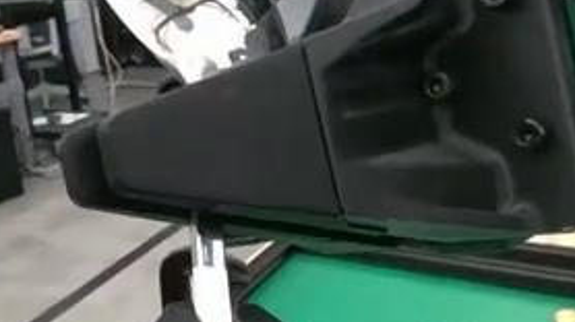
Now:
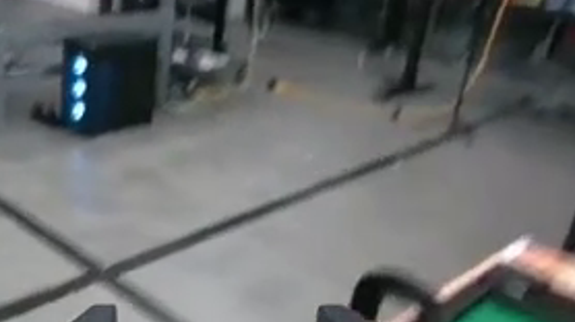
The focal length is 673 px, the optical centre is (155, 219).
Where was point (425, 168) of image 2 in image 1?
hidden
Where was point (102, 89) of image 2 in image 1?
out of view
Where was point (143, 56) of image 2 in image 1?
out of view
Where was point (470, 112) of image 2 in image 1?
hidden
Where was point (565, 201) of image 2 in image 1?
hidden
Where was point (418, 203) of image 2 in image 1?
hidden
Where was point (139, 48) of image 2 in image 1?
out of view
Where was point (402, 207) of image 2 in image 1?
hidden
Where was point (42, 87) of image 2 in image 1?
out of view
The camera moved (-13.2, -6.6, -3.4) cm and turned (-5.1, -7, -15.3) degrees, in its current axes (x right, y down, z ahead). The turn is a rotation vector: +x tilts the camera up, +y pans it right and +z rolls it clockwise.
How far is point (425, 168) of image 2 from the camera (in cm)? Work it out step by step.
Same point in image 1: hidden, so can't triangulate
Estimated depth ≈ 332.3 cm
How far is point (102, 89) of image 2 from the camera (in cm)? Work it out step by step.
Same point in image 1: out of view, so can't triangulate
Estimated depth ≈ 329.8 cm
